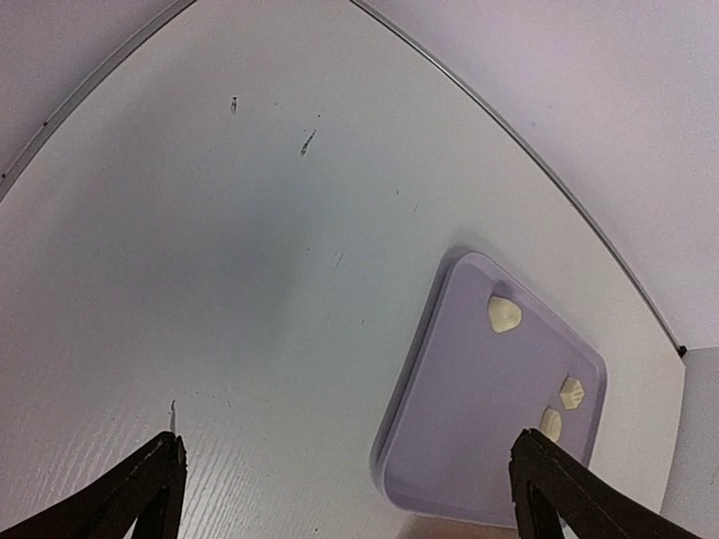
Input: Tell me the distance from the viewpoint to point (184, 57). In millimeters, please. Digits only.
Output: 242
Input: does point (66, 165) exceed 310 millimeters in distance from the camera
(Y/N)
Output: N
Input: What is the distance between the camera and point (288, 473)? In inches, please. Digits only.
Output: 8.6
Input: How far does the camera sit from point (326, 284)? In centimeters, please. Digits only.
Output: 25.9
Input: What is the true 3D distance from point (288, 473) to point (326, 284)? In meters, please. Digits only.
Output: 0.129
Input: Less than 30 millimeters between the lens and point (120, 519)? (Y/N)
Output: N
